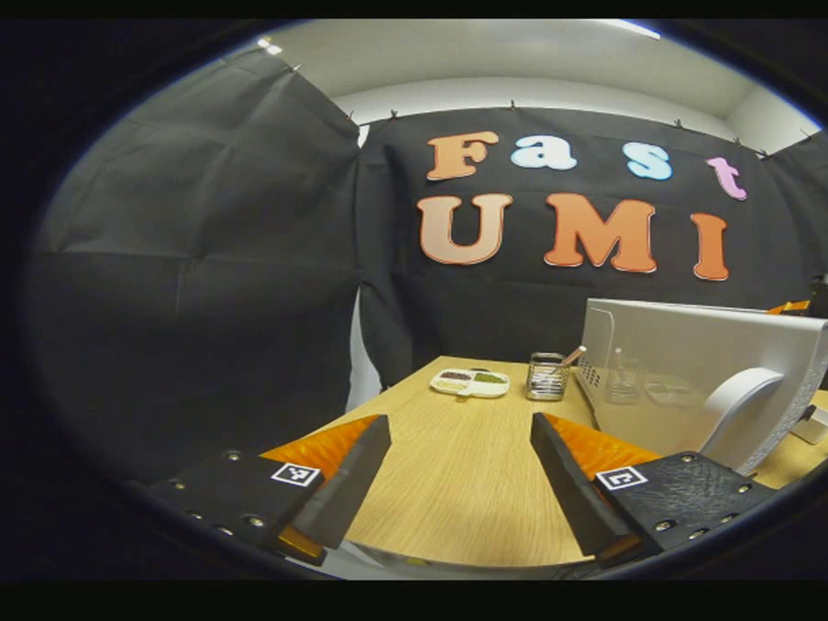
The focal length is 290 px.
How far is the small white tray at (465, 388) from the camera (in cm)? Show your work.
Physical span ≈ 16.9 cm
Edges: (431, 380), (509, 386)
Span in pixels = √((509 − 431)² + (386 − 380)²) = 78 px
Depth = focal length × physical span ÷ span in pixels = 290 × 16.9 ÷ 78 = 62.8 cm
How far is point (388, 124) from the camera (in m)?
1.114
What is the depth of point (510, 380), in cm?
69.1
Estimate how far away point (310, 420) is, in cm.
84.3
